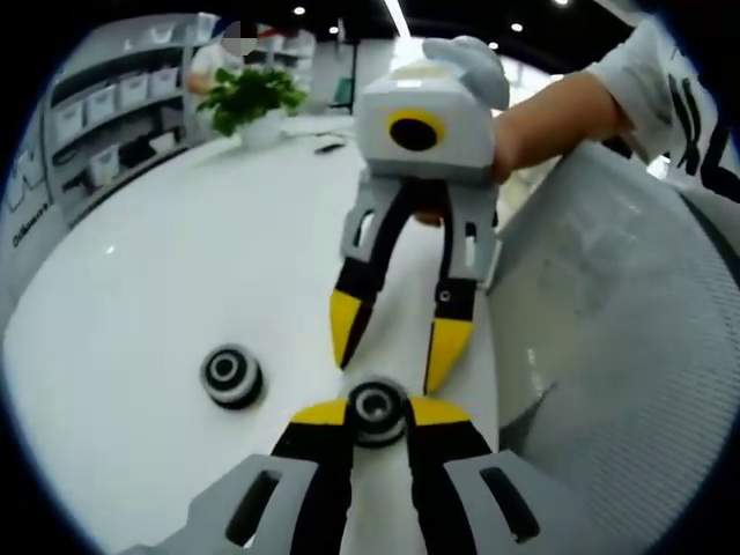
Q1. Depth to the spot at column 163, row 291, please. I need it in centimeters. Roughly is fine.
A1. The spot at column 163, row 291 sits about 19 cm away.

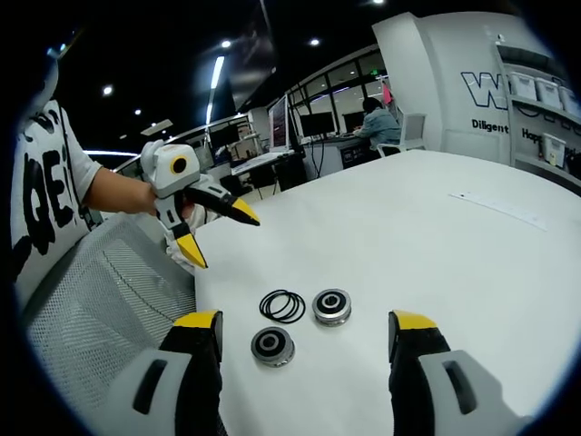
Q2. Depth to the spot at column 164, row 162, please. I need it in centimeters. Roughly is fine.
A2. The spot at column 164, row 162 sits about 21 cm away.

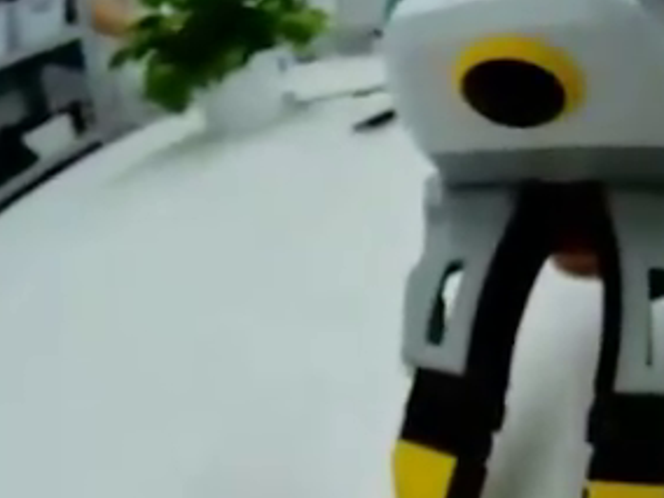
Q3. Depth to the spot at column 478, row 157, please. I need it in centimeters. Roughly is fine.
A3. The spot at column 478, row 157 sits about 13 cm away.

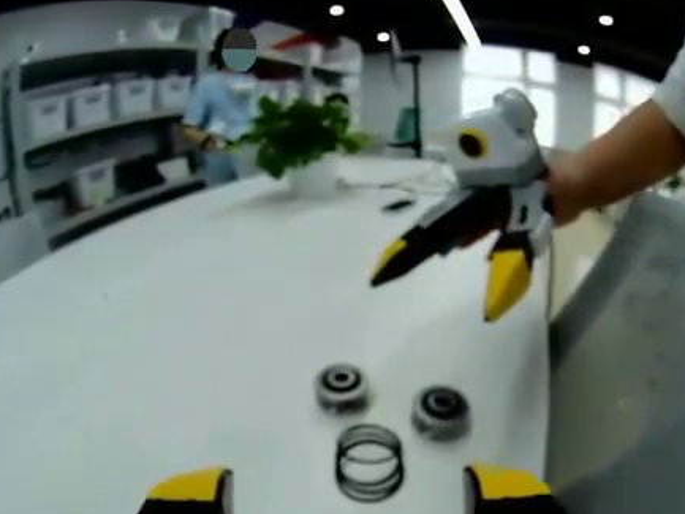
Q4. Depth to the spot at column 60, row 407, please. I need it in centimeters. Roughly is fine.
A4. The spot at column 60, row 407 sits about 22 cm away.

